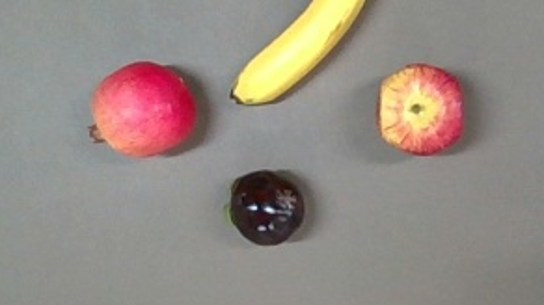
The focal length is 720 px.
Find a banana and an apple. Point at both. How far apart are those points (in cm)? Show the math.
Banana: pixel (317, 8), depth ≈ 56.0 cm
Apple: pixel (421, 108), depth ≈ 53.4 cm
Difference in the image plane ≈ 11.3 cm
Depth difference = 56.0 - 53.4 = 2.6 cm
Total distance = sqrt(difference in the image plane^2 + depth difference^2) = sqrt(11.3^2 + 2.6^2) = 11.6 cm
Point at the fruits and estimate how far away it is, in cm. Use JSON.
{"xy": [267, 209], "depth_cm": 56.7}
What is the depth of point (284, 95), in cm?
60.5
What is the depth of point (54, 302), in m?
0.647
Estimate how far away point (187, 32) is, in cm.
60.8
